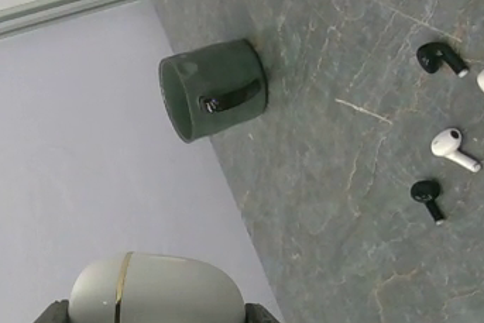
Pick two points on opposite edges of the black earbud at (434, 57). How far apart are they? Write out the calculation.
Actual size ≈ 2.6 cm
Edges: (416, 55), (463, 61)
Apparent size = sqrt((463 - 416)^2 + (61 - 55)^2) = 47 px
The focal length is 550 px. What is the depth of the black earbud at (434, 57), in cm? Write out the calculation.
Depth = focal length * actual size / apparent size = 550 * 2.6 / 47 = 30.4 cm
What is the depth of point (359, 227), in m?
0.48
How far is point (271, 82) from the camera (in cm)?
54.5
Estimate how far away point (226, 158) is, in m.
0.76
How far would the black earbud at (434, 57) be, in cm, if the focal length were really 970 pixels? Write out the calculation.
Depth = focal length * actual size / apparent size = 970 * 2.6 / 47 = 53.7 cm
